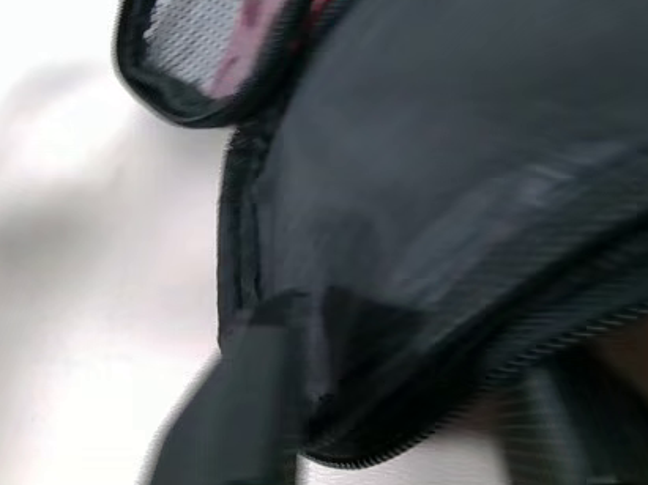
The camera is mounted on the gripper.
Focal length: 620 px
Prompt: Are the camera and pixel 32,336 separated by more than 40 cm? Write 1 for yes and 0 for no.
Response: 0

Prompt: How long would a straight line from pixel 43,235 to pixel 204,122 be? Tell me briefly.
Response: About 10.4 cm apart.

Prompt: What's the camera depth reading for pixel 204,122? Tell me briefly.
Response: Maybe 18.1 cm.

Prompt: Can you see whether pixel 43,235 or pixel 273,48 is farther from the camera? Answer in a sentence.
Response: It would be pixel 43,235.

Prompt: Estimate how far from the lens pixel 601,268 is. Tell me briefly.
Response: Somewhere near 6.9 cm.

